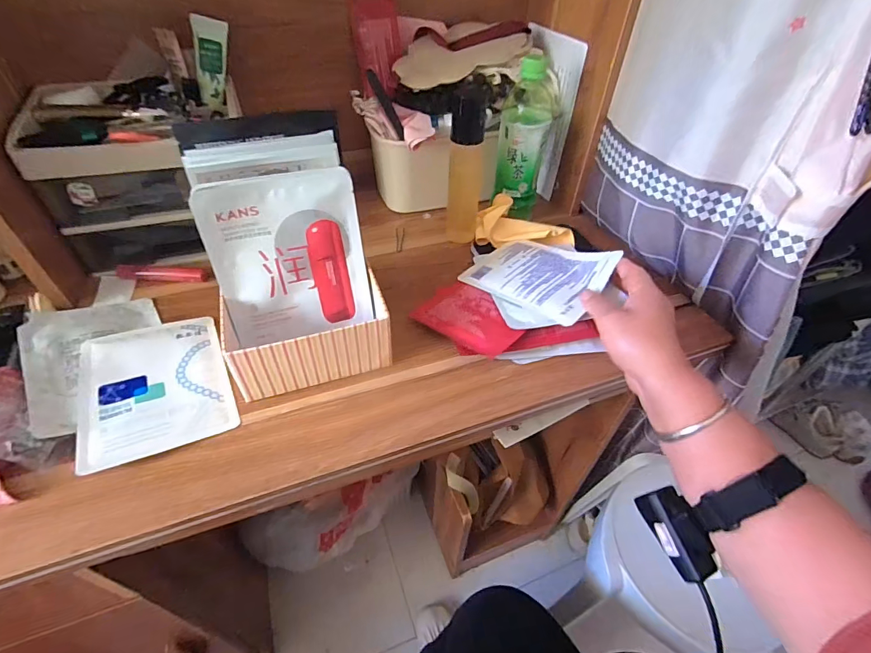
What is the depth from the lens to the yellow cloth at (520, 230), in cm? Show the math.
Edge pixels: (474, 232), (573, 233)
Physical size parallel to the image plane ≈ 13.3 cm
Apparent size = √((573 - 474)² + (233 - 232)²) = 99 px
Focal length ≈ 410 px
Depth = focal length · physical size / apparent size = 410 · 13.3 / 99 = 55.1 cm
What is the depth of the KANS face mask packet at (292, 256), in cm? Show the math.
Edge pixels: (268, 174), (297, 337)
Physical size parallel to the image plane ≈ 15.7 cm
Apparent size = √((297 - 268)² + (337 - 174)²) = 166 px
Depth = focal length · physical size / apparent size = 410 · 15.7 / 166 = 38.8 cm
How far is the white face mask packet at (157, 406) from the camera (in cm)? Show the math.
Edge pixels: (77, 413), (228, 372)
Physical size parallel to the image plane ≈ 14.7 cm
Apparent size = √((228 - 77)² + (413 - 372)²) = 156 px
Depth = focal length · physical size / apparent size = 410 · 14.7 / 156 = 38.6 cm
